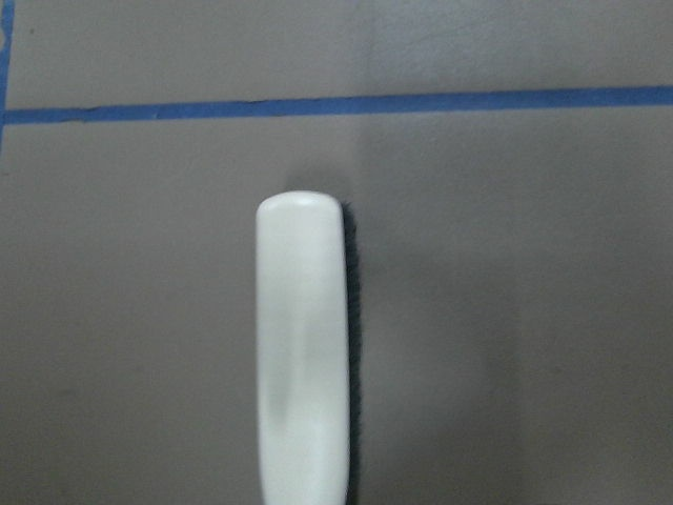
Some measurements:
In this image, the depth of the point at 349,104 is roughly 26.9 cm.
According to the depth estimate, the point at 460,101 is 25.8 cm from the camera.
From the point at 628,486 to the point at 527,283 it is 10.6 cm.
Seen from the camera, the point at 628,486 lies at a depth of 23.1 cm.
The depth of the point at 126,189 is 29.3 cm.
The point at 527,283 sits 24.6 cm from the camera.
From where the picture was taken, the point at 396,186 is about 26.1 cm away.
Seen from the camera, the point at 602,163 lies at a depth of 24.3 cm.
